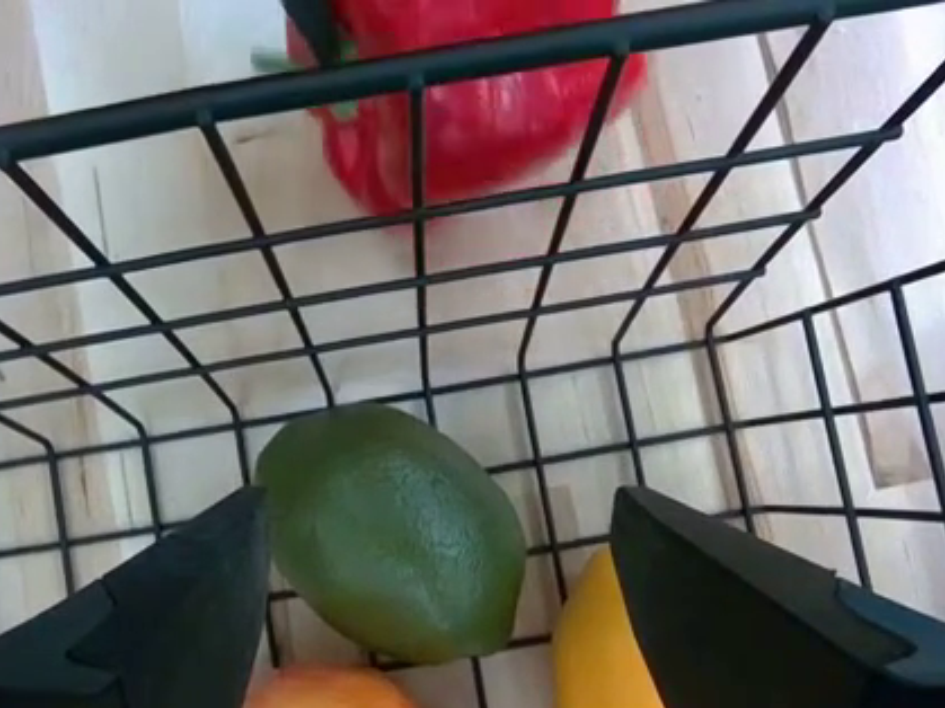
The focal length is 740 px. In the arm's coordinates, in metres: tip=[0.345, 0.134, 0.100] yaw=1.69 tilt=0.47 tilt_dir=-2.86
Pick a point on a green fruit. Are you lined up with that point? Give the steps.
Green fruit: at (398, 540)
Going straight down, the gripper lands at: (458, 507)
Offset right in the picture ≈ -0.013 m
Offset up in the picture ≈ -0.007 m
Picture right, in the arm's axes = (cos(yaw), sin(yaw)) = (cos(1.69), sin(1.69)) = (-0.119, 0.993)
Picture up, in the arm's axes = (-sin(yaw), cos(yaw)) = (-0.993, -0.119)
Move = offset right × picture right + offset up × picture up = -0.013 × (-0.119, 0.993) + (-0.007) × (-0.993, -0.119) = (0.008, -0.012) m
Target = tip + move = (0.345, 0.134) + (0.008, -0.012) = (0.353, 0.122) m
Distance to move = √(0.008² + (-0.012)²) = 0.014 m
Lined up (within 0.02 m)? 0.014 < 0.02, so yes
